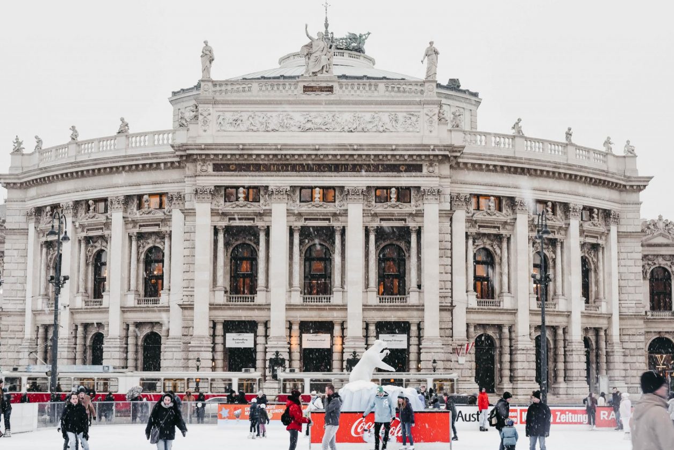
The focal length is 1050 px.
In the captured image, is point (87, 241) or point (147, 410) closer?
point (147, 410)

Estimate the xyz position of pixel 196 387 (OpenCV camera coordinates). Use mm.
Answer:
(-7899, 9120, 58685)

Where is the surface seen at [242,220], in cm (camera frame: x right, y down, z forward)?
(-570, -24, 6341)

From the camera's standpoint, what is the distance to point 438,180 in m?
62.9

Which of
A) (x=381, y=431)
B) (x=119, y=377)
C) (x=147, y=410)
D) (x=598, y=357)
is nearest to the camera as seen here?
(x=381, y=431)

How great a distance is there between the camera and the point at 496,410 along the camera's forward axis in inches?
1009

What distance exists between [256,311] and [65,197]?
52.7 ft

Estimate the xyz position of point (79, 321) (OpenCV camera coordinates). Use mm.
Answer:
(-16666, 6211, 67587)

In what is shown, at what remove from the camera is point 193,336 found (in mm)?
61798

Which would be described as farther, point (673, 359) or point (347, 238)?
point (673, 359)

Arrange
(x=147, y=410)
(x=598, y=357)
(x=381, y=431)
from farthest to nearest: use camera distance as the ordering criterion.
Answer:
(x=598, y=357)
(x=147, y=410)
(x=381, y=431)

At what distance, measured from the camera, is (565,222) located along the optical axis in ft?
226

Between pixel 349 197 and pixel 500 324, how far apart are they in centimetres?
1256

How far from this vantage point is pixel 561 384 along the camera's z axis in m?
66.7

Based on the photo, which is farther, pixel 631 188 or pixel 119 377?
pixel 631 188

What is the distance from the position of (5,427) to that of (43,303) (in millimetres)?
36324

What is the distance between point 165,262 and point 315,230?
31.5 ft

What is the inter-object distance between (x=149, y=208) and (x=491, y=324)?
22.7m

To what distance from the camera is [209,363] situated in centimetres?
6154

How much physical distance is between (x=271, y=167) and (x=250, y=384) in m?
13.1

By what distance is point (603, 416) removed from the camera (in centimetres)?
4312

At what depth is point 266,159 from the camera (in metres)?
62.7

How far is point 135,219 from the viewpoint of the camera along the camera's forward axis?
66.5 m
